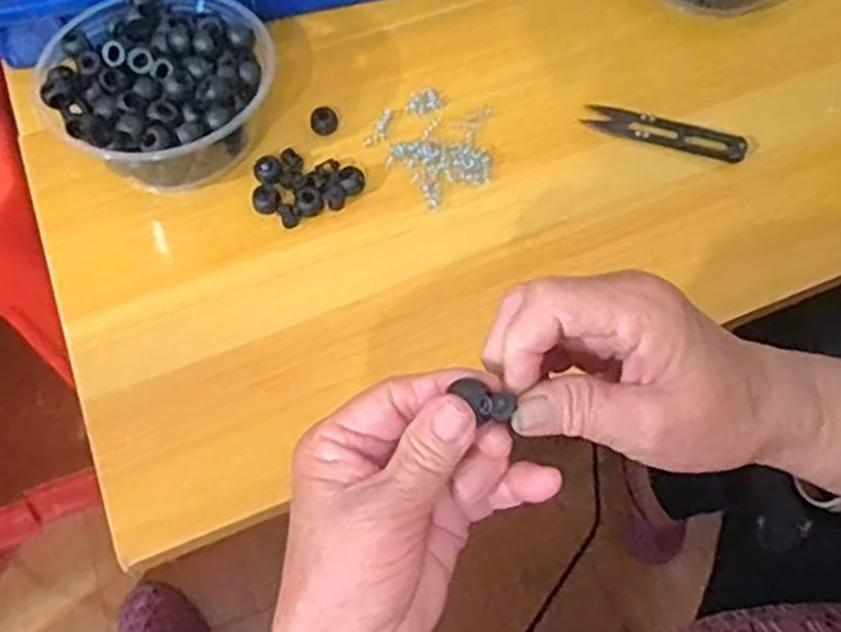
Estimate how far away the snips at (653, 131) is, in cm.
50.8
